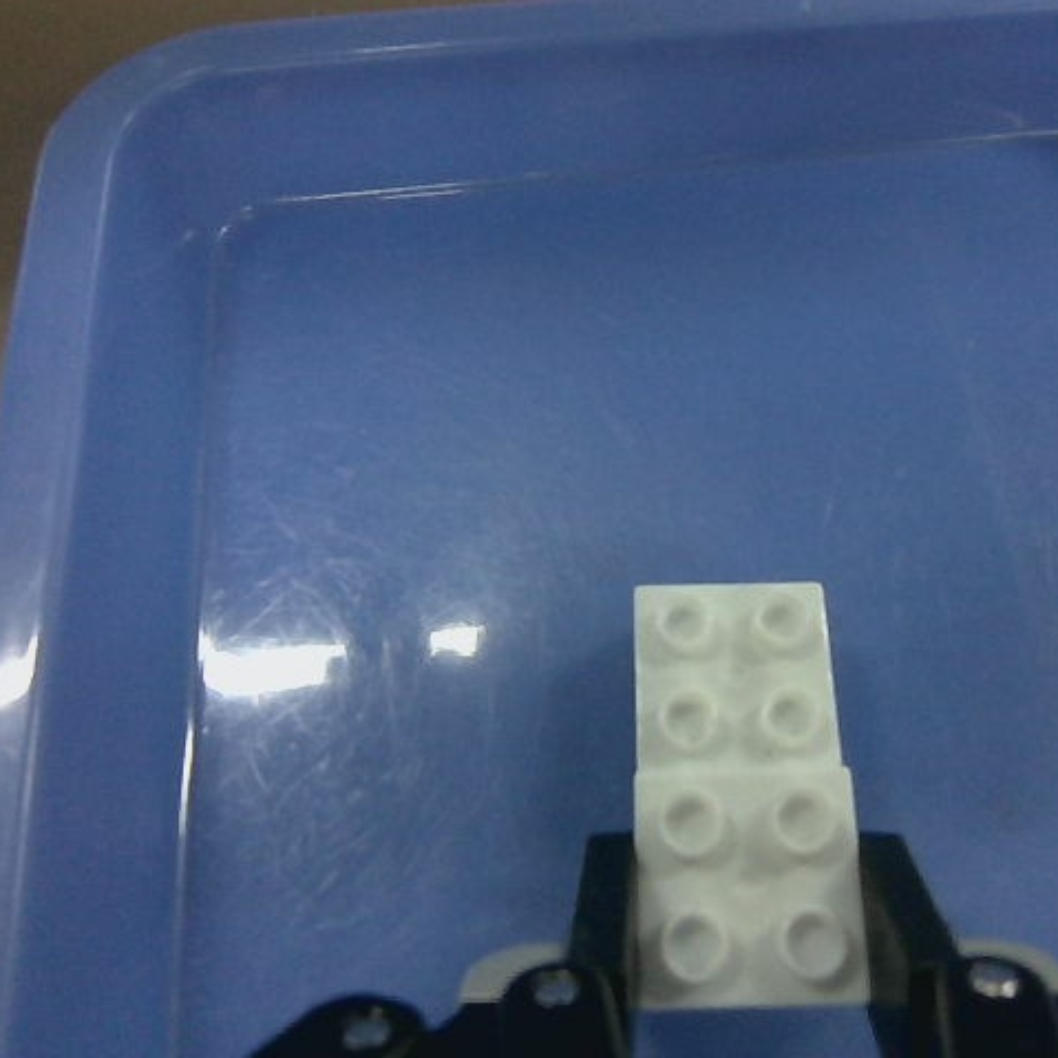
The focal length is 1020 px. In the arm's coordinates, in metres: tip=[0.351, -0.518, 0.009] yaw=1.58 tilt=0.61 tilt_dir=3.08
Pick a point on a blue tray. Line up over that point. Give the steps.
Blue tray: at (398, 438)
Going straight down, the gripper lands at: (747, 904)
Offset right in the image ≈ -0.066 m
Offset up in the image ≈ 0.092 m
Image right, in the arm's axes = (cos(yaw), sin(yaw)) = (cos(1.58), sin(1.58)) = (-0.009, 1.000)
Image up, in the arm's axes = (-sin(yaw), cos(yaw)) = (-1.000, -0.009)
Move = offset right × image right + offset up × image up = -0.066 × (-0.009, 1.000) + 0.092 × (-1.000, -0.009) = (-0.091, -0.067) m
Goal = tip + move = (0.351, -0.518) + (-0.091, -0.067) = (0.260, -0.585) m
Distance to move = √((-0.091)² + (-0.067)²) = 0.113 m
Lined up already (within 0.02 m)? 0.113 ≥ 0.02, so no
